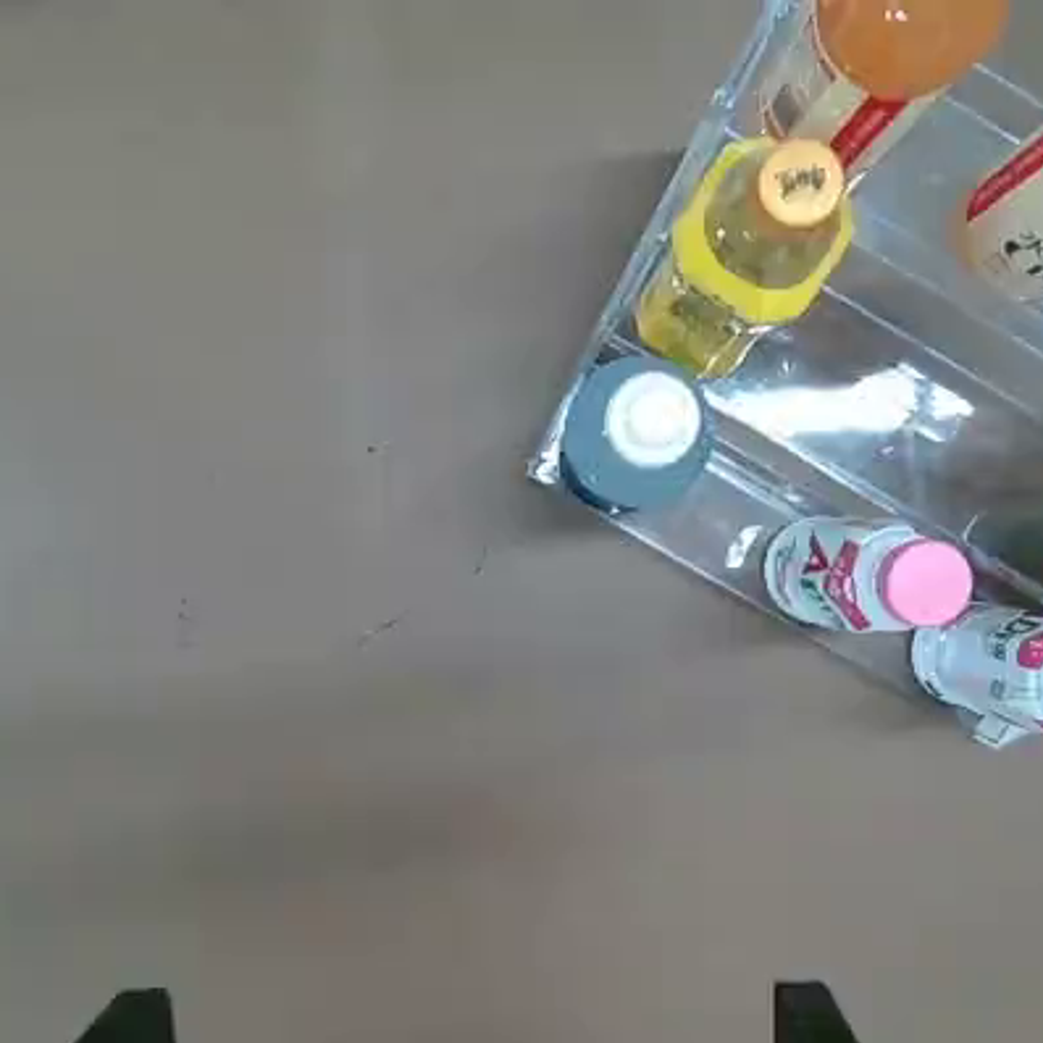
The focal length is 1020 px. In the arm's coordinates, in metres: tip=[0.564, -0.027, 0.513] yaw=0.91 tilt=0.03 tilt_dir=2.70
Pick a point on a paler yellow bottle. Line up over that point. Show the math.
Paler yellow bottle: pixel (752, 243)
Spot straight below the gripper: (535, 655)
Gap right in the image ≈ 0.082 m
Gap up in the image ≈ 0.175 m
Image right, in the arm's axes = (cos(yaw), sin(yaw)) = (cos(0.91), sin(0.91)) = (0.614, 0.790)
Image up, in the arm's axes = (-sin(yaw), cos(yaw)) = (-0.790, 0.614)
Move = gap right × image right + gap up × image up = 0.082 × (0.614, 0.790) + 0.175 × (-0.790, 0.614) = (-0.088, 0.172) m
New position = tip + move = (0.564, -0.027) + (-0.088, 0.172) = (0.476, 0.145) m
Length of the move = √((-0.088)² + 0.172²) = 0.193 m
Lined up before the move (within 0.02 m)? 0.193 ≥ 0.02, so no
